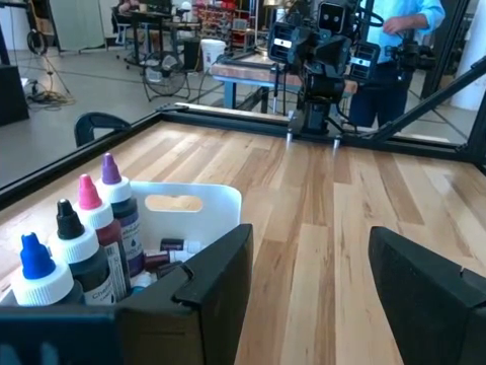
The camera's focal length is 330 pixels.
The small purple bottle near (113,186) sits 23.1 centimetres from the gripper's fingertips.
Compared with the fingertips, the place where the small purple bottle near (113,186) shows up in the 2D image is higher.
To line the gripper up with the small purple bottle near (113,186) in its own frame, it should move 15.9 centimetres to the left and 4.0 centimetres down.
